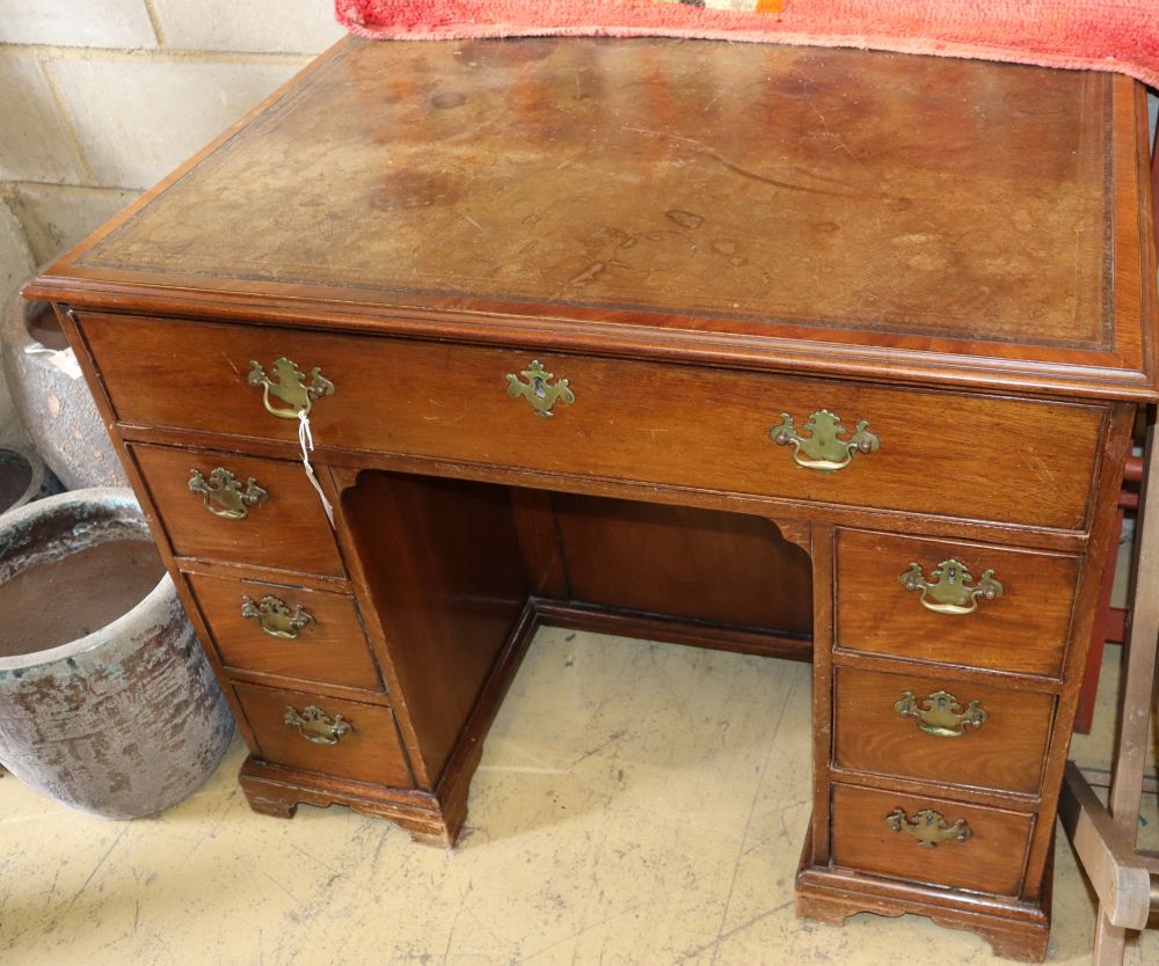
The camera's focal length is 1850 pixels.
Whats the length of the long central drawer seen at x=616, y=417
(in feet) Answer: 2.8 feet
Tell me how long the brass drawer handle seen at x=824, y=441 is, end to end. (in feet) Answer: 0.3 feet
